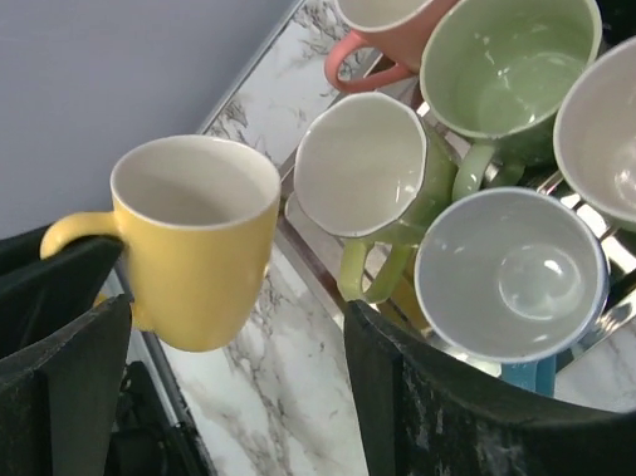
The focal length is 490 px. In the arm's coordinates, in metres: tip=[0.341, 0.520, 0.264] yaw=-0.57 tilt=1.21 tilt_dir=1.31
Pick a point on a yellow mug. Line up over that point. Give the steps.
Yellow mug: at (192, 216)
Spot straight below the gripper: (474, 333)
Gap right in the picture ≈ -0.091 m
Gap up in the picture ≈ 0.063 m
Picture right, in the arm's axes = (cos(yaw), sin(yaw)) = (cos(-0.57), sin(-0.57)) = (0.842, -0.540)
Picture up, in the arm's axes = (-sin(yaw), cos(yaw)) = (0.540, 0.842)
Move = gap right × picture right + gap up × picture up = -0.091 × (0.842, -0.540) + 0.063 × (0.540, 0.842) = (-0.043, 0.102) m
Target = tip + move = (0.341, 0.520) + (-0.043, 0.102) = (0.298, 0.622) m
Distance to move = √((-0.043)² + 0.102²) = 0.111 m
Lined up before moving (within 0.02 m)? 0.111 ≥ 0.02, so no
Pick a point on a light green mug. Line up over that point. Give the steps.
Light green mug: at (514, 45)
Spot straight below the gripper: (474, 333)
Gap right in the picture ≈ 0.055 m
Gap up in the picture ≈ 0.170 m
Picture right, in the arm's axes = (cos(yaw), sin(yaw)) = (cos(-0.57), sin(-0.57)) = (0.842, -0.540)
Picture up, in the arm's axes = (-sin(yaw), cos(yaw)) = (0.540, 0.842)
Move = gap right × picture right + gap up × picture up = 0.055 × (0.842, -0.540) + 0.170 × (0.540, 0.842) = (0.138, 0.113) m
Target = tip + move = (0.341, 0.520) + (0.138, 0.113) = (0.479, 0.633) m
Distance to move = √(0.138² + 0.113²) = 0.178 m
Lined up before moving (within 0.02 m)? 0.178 ≥ 0.02, so no
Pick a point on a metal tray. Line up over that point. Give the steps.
Metal tray: at (309, 248)
Spot straight below the gripper: (474, 333)
Gap right in the picture ≈ -0.128 m
Gap up in the picture ≈ 0.079 m
Picture right, in the arm's axes = (cos(yaw), sin(yaw)) = (cos(-0.57), sin(-0.57)) = (0.842, -0.540)
Picture up, in the arm's axes = (-sin(yaw), cos(yaw)) = (0.540, 0.842)
Move = gap right × picture right + gap up × picture up = -0.128 × (0.842, -0.540) + 0.079 × (0.540, 0.842) = (-0.065, 0.136) m
Target = tip + move = (0.341, 0.520) + (-0.065, 0.136) = (0.276, 0.656) m
Distance to move = √((-0.065)² + 0.136²) = 0.151 m
Lined up before moving (within 0.02 m)? 0.151 ≥ 0.02, so no
